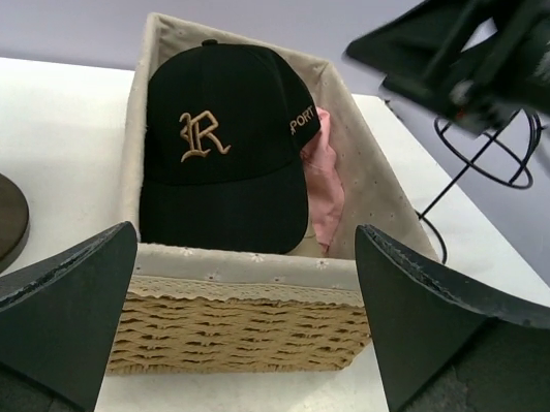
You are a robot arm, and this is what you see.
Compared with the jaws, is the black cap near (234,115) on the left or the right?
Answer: left
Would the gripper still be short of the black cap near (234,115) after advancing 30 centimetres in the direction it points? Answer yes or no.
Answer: no
